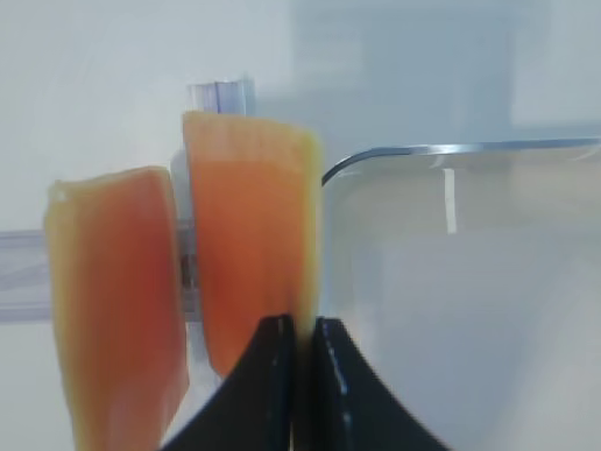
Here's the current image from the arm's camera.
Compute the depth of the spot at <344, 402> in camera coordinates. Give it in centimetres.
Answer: about 8.4 cm
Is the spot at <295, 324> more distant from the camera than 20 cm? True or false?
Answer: false
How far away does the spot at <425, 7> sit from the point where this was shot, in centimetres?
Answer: about 18.9 cm
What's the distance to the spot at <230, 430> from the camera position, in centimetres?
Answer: about 7.7 cm
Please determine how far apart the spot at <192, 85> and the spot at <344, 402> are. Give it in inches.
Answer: about 5.6 in
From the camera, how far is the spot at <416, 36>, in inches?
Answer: about 7.5 in
